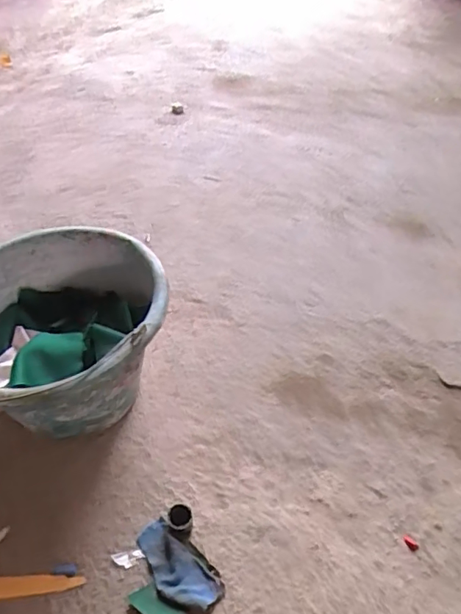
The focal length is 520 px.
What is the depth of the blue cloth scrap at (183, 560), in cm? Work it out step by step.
Edge pixels: (140, 533), (211, 608)
Physical size ≈ 9.9 cm
Apparent size = √((211 - 140)² + (608 - 533)²) = 103 px
Depth = focal length · physical size / apparent size = 520 · 9.9 / 103 = 50.0 cm
